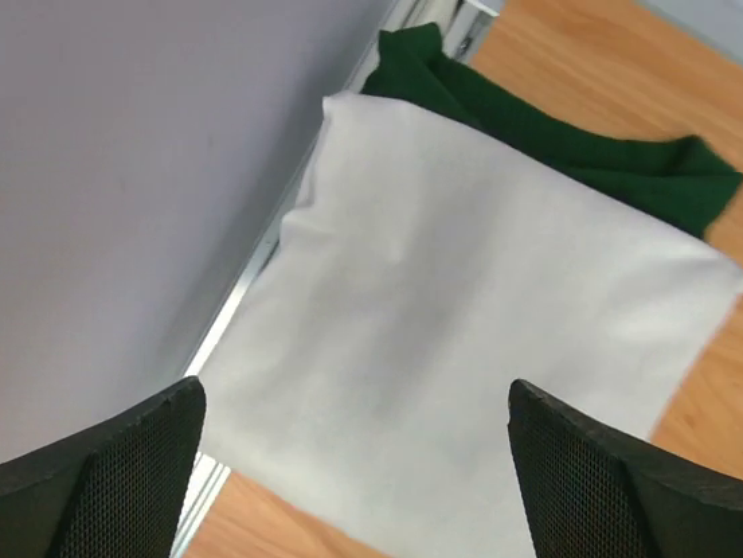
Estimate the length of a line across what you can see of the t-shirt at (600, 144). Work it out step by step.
Physical span: about 18.8 cm
Edges: (379, 49), (729, 200)
Span in the image = sqrt((729 - 379)^2 + (200 - 49)^2) = 381 px
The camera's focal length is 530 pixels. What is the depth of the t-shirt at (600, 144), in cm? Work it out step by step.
Distance from the camera = focal length * physical span / span in the image = 530 * 18.8 / 381 = 26.2 cm
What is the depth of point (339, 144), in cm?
23.9
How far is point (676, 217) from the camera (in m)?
0.257
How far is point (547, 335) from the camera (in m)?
0.238
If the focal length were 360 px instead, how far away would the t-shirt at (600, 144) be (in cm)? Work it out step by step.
Distance from the camera = focal length * physical span / span in the image = 360 * 18.8 / 381 = 17.8 cm
